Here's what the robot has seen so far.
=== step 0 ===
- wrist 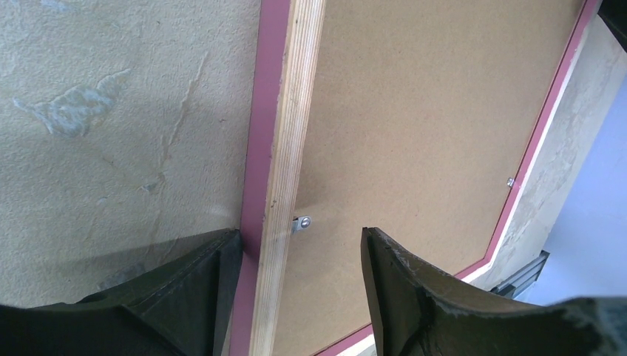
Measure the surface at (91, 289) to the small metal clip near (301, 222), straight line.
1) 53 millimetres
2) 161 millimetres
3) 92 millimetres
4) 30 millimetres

3

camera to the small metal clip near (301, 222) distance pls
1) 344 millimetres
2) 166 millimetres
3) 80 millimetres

2

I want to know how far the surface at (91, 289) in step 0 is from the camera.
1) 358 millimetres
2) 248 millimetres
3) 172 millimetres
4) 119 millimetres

4

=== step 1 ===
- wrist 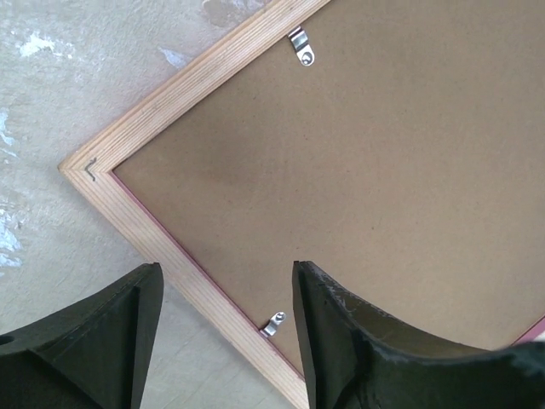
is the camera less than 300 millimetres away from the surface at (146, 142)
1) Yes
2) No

1

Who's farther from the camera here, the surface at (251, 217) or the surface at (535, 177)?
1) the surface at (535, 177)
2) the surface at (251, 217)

1

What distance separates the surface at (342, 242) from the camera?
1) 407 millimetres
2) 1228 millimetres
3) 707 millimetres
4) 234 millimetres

4

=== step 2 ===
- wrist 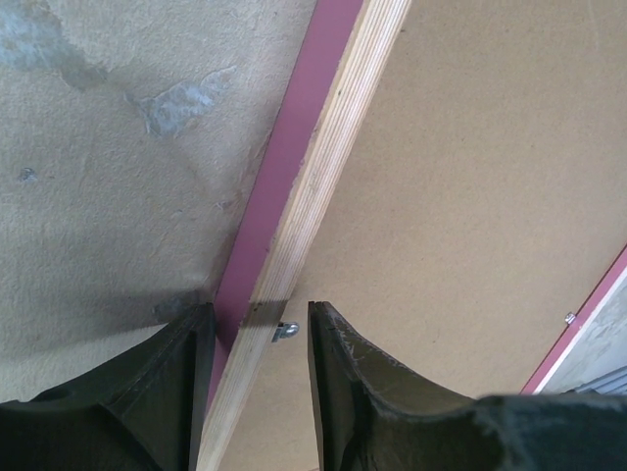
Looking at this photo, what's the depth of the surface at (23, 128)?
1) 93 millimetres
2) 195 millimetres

1

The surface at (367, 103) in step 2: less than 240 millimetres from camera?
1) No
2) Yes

2

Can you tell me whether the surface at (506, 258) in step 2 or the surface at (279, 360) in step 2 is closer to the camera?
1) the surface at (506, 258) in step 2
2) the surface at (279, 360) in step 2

2

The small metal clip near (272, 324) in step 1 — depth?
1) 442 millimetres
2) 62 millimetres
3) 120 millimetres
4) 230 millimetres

4

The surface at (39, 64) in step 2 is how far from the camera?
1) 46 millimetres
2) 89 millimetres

2

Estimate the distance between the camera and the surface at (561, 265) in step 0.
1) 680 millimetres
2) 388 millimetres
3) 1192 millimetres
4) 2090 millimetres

1

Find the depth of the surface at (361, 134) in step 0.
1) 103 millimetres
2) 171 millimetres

2

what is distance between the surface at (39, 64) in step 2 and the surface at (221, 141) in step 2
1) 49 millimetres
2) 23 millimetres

1

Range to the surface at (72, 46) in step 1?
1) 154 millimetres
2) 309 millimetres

1

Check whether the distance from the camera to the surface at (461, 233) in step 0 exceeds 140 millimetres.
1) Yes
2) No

1

